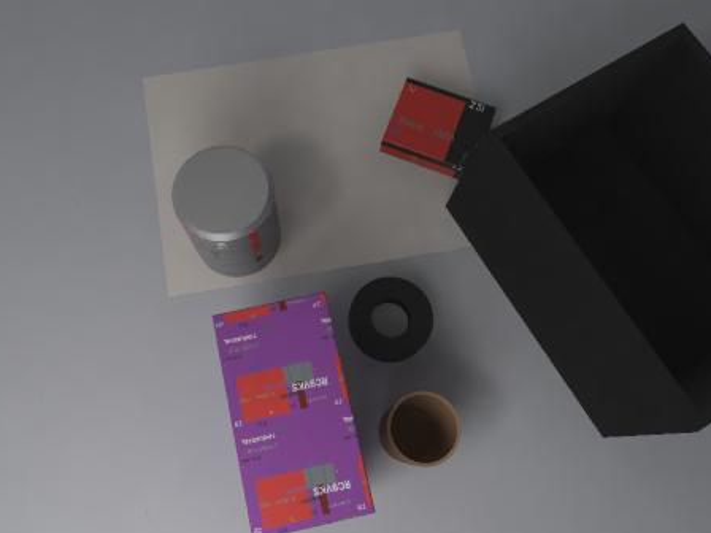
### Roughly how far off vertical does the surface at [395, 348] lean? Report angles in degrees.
90 deg.

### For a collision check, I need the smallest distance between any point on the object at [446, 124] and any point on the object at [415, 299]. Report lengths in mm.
108 millimetres.

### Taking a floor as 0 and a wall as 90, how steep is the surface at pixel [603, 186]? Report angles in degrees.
0 deg.

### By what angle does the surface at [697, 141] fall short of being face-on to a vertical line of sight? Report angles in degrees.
90 deg.

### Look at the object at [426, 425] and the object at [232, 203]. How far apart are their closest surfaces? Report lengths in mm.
154 millimetres.

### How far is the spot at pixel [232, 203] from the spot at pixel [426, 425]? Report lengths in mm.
235 millimetres.

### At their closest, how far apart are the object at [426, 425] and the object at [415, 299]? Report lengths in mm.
33 millimetres.

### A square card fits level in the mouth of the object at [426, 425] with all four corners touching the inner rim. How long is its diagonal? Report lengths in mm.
46 millimetres.

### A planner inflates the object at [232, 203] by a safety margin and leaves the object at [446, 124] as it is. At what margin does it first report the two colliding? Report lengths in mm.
111 millimetres.

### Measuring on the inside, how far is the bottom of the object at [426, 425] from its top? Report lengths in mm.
79 millimetres.

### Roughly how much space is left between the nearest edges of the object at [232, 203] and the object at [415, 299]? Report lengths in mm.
77 millimetres.

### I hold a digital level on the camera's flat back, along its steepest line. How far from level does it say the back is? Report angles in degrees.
16 deg.

